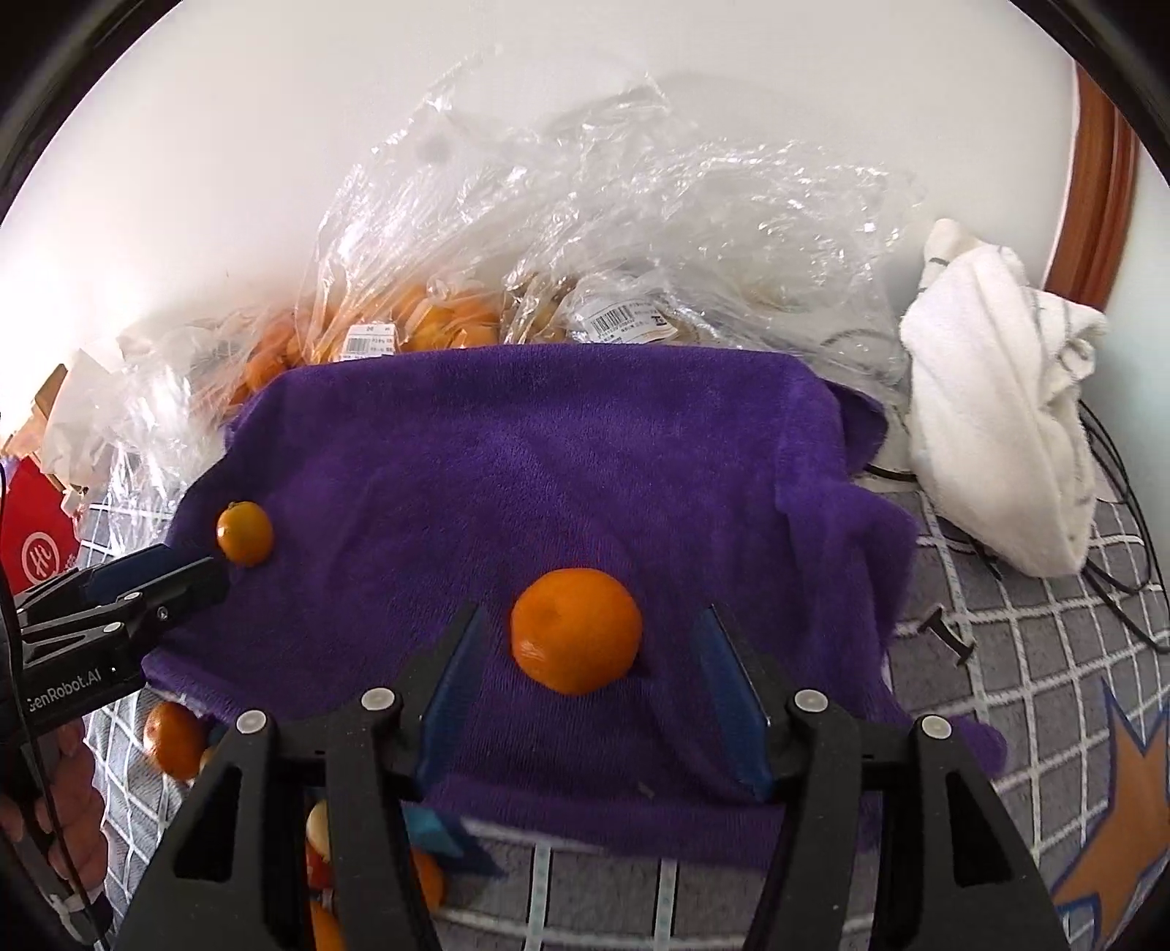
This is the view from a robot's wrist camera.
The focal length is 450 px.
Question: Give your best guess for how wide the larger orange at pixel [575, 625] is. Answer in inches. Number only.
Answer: 1.6

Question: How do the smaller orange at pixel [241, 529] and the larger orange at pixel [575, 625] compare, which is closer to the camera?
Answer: larger orange

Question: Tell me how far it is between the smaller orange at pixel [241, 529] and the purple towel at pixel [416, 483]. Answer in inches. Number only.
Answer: 3.9

